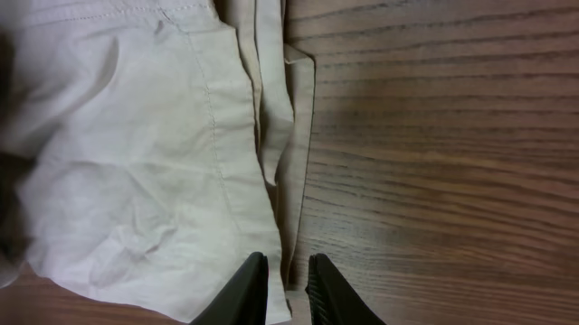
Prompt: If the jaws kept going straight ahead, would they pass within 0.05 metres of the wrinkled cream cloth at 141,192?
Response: No.

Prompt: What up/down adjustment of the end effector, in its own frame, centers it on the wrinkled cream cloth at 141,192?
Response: Down by 0.049 metres.

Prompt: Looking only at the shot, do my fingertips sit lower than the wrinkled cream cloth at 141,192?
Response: Yes.

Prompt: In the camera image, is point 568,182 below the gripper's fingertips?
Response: No.

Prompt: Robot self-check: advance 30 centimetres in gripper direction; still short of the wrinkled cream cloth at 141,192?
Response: No.

